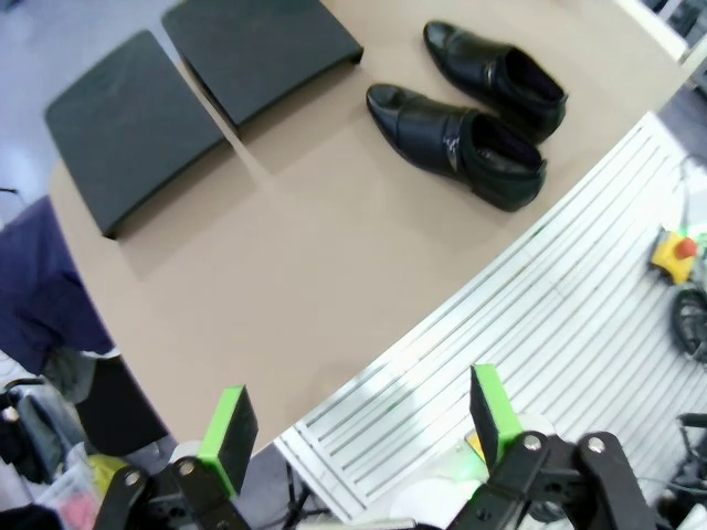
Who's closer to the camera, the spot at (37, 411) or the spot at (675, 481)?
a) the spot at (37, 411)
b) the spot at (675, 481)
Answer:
b)
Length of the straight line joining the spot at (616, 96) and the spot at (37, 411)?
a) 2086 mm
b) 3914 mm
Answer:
a)
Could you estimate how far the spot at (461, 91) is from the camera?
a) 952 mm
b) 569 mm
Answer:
b)
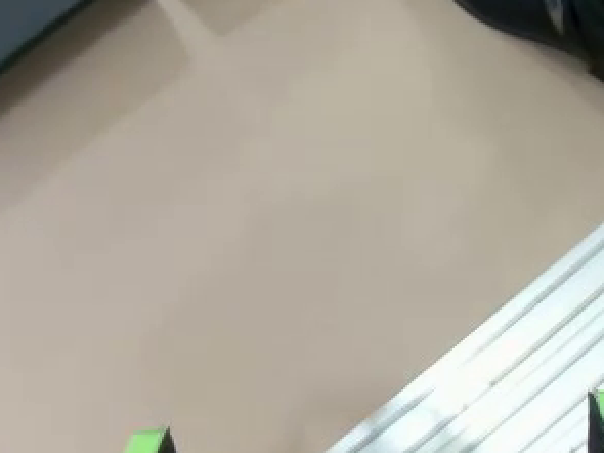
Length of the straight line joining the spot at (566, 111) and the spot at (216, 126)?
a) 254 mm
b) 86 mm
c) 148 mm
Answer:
a)
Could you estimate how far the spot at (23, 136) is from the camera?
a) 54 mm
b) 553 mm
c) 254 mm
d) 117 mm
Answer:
b)
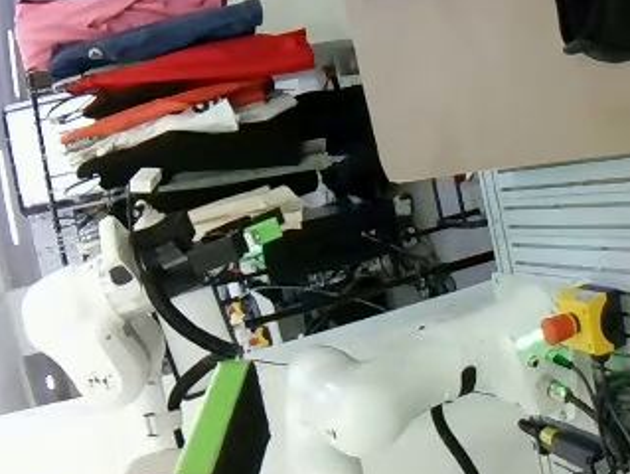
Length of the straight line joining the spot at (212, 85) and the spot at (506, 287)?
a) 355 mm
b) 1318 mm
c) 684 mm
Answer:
b)
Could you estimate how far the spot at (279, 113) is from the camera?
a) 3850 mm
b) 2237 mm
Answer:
b)
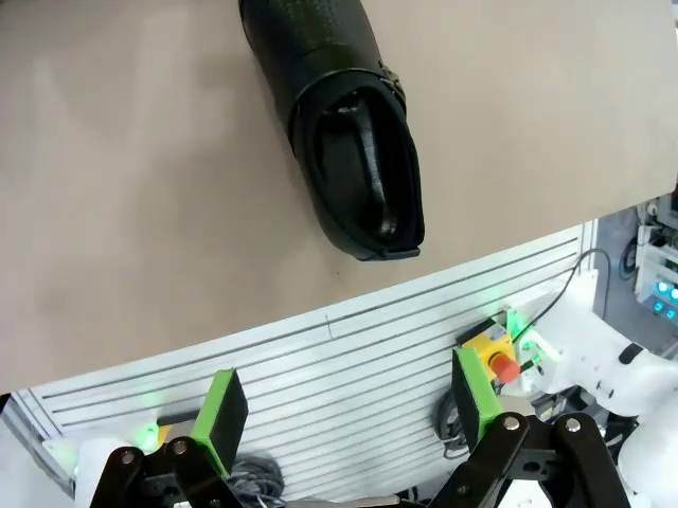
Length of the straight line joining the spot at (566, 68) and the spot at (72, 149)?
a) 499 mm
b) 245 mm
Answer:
a)
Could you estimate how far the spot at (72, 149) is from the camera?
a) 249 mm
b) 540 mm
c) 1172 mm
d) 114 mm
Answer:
a)
